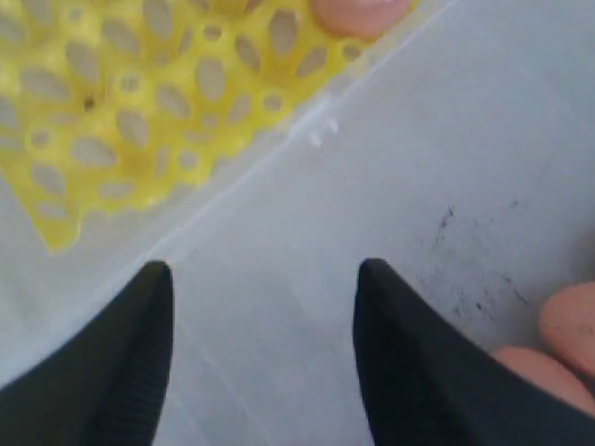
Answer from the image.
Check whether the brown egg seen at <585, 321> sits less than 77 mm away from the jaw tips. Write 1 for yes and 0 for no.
0
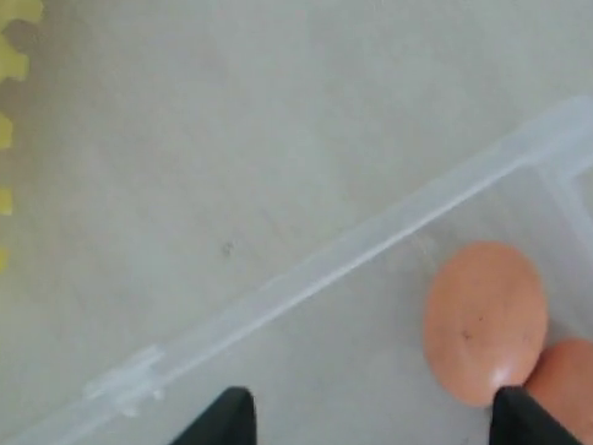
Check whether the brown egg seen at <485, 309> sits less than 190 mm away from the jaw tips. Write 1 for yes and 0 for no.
1
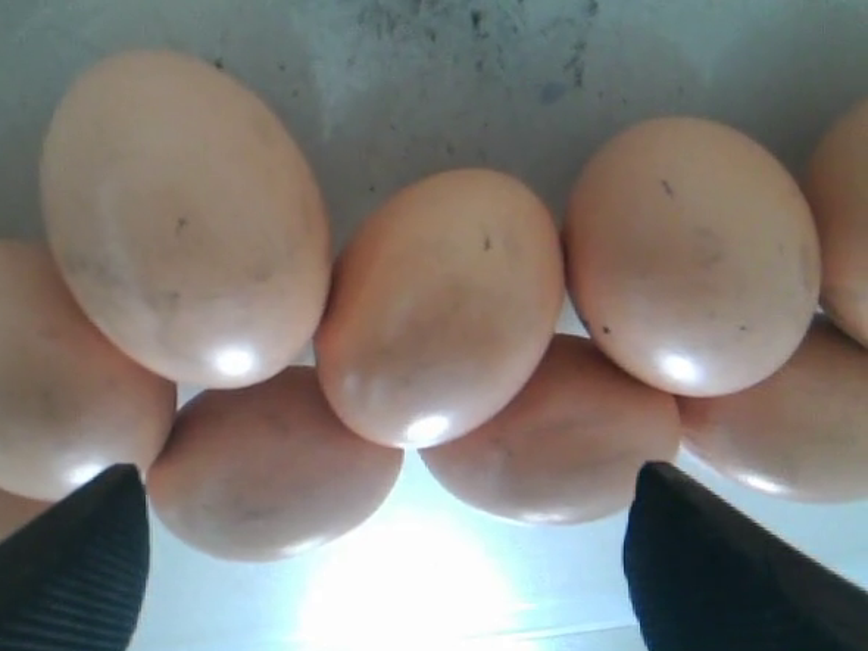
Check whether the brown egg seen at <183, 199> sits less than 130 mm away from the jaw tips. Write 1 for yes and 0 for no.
1
